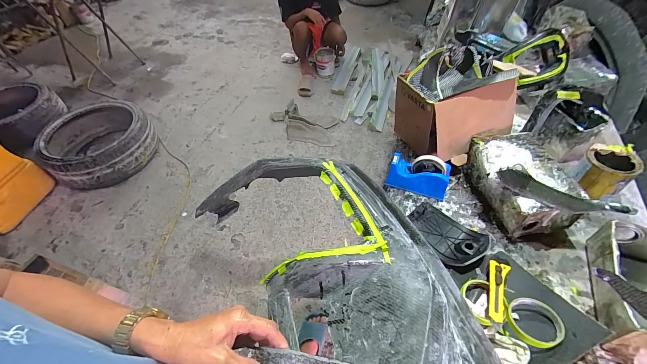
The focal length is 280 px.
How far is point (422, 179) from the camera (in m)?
0.72
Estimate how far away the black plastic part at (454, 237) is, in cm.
66.0
